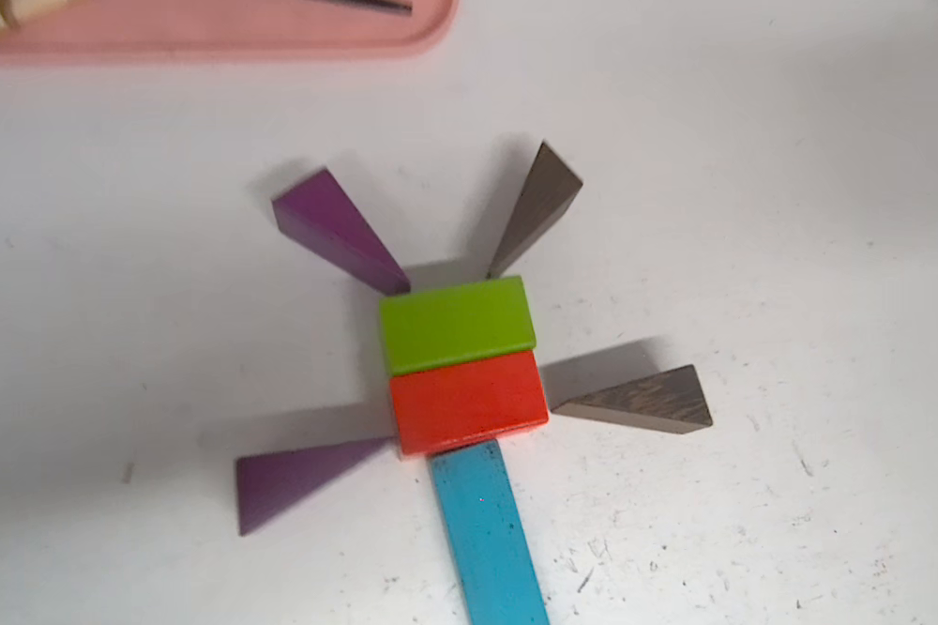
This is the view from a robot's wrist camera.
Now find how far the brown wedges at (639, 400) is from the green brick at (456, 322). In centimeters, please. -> About 8.1 centimeters.
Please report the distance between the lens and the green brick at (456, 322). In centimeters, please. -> About 25.5 centimeters.
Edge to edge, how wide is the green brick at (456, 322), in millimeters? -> About 29 millimeters.
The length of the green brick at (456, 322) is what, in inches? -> About 2.4 inches.
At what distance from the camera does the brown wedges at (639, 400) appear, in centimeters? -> About 26.2 centimeters.
